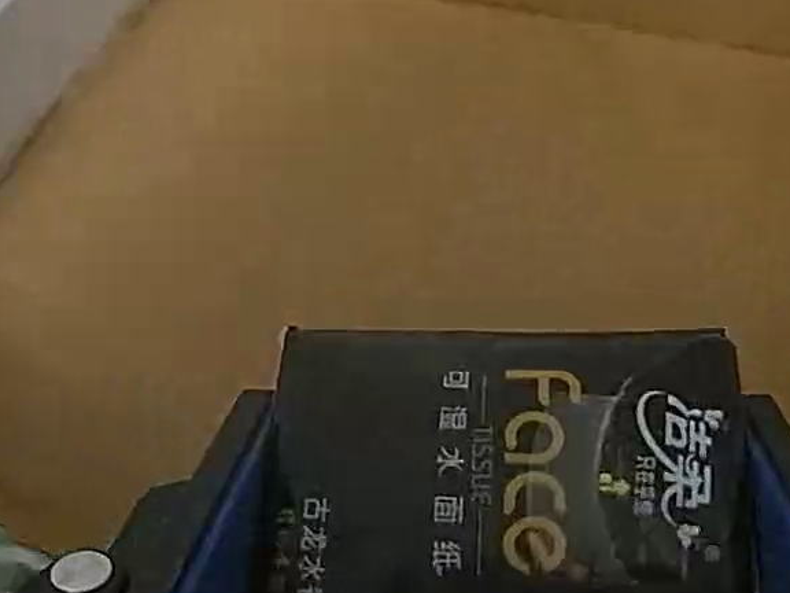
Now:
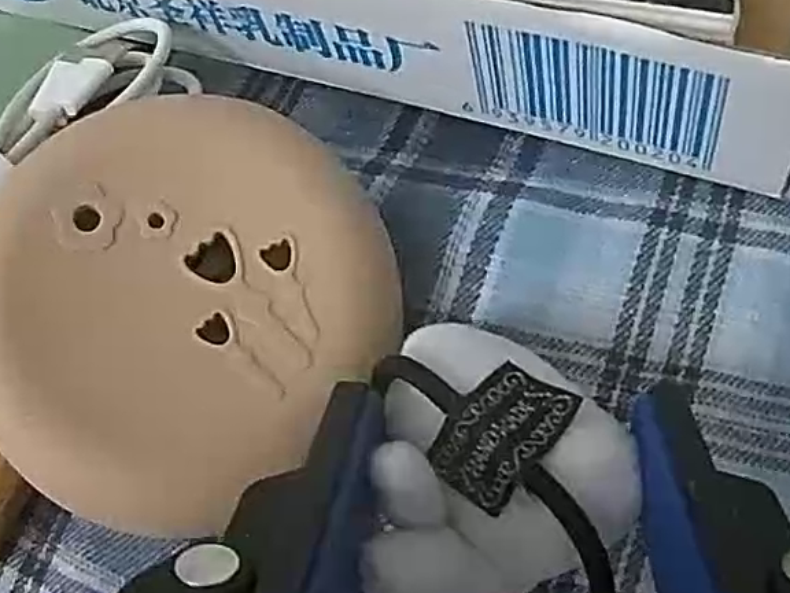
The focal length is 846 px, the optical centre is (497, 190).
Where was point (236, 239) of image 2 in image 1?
out of view
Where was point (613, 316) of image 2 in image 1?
out of view
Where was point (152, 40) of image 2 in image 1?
out of view
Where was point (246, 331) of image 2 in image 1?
out of view
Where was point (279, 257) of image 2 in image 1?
out of view
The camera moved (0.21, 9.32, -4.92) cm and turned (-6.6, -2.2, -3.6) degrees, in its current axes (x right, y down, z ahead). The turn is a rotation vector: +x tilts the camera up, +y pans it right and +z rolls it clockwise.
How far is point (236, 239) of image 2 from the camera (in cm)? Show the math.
Same point in image 1: out of view, so can't triangulate
Estimated depth ≈ 14.4 cm
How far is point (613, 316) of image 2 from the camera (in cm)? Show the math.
Same point in image 1: out of view, so can't triangulate
Estimated depth ≈ 15.4 cm
